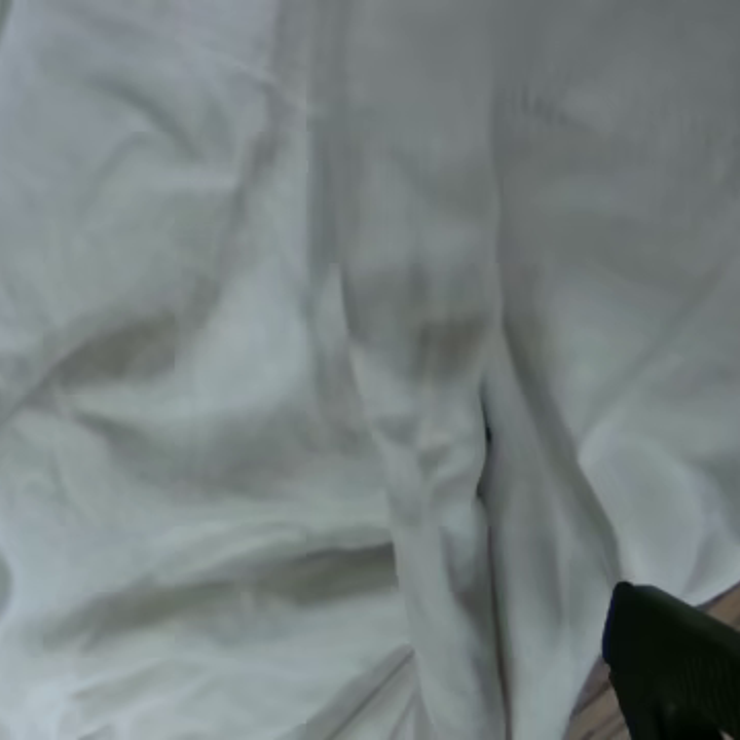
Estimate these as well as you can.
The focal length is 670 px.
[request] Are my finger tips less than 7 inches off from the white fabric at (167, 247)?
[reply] Yep
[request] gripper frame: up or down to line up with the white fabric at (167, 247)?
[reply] Up
